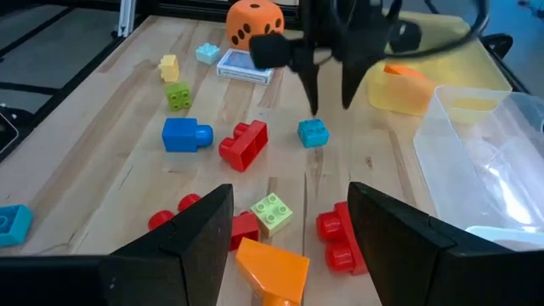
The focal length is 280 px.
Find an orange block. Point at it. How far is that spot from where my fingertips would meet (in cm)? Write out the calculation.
Where the fingertips would meet: at (297, 199), depth ≈ 10.9 cm
Orange block: at (274, 271), depth ≈ 23.0 cm
Forward = object depth - fingertip depth = 23.0 - 10.9 = 12.1 cm
Right of the fingertips ≈ -0.7 cm
Down from the fingertips ≈ 8.2 cm
Distance = sqrt(forward^2 + right^2 + down^2) = sqrt(12.1^2 + (-0.7)^2 + 8.2^2) = 14.6 cm
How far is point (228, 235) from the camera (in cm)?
9.5
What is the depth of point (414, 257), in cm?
6.6
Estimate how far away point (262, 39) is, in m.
0.284
